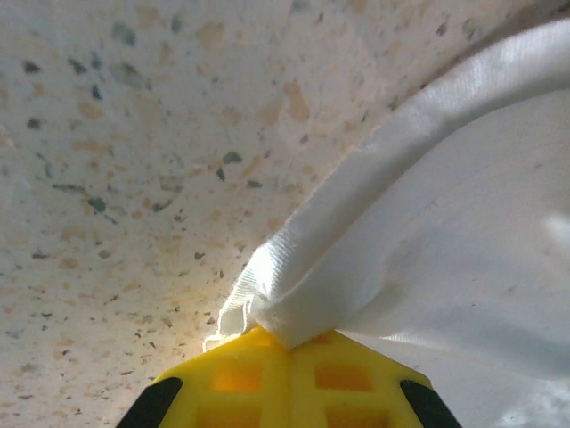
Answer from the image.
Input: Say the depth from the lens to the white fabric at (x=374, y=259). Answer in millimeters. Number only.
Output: 84
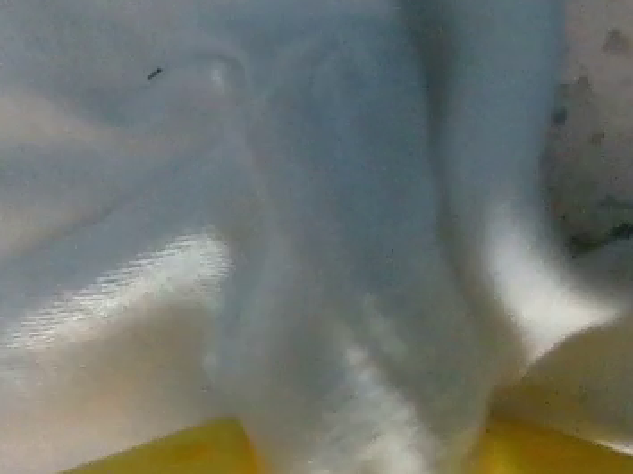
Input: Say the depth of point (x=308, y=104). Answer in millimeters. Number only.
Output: 77
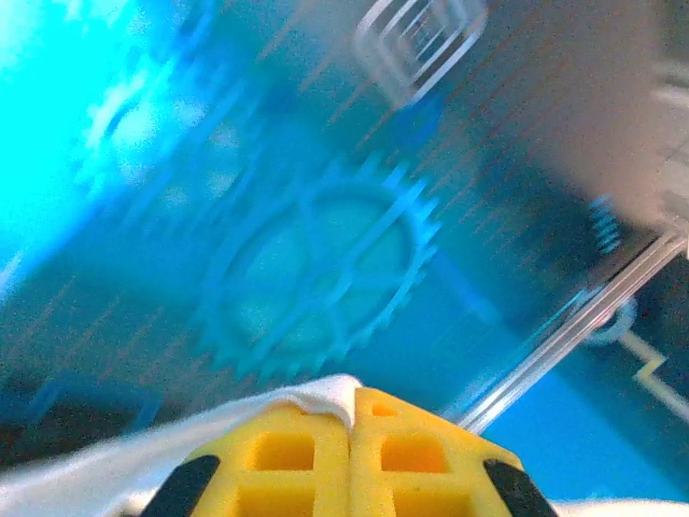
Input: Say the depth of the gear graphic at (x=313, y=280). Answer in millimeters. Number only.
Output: 437
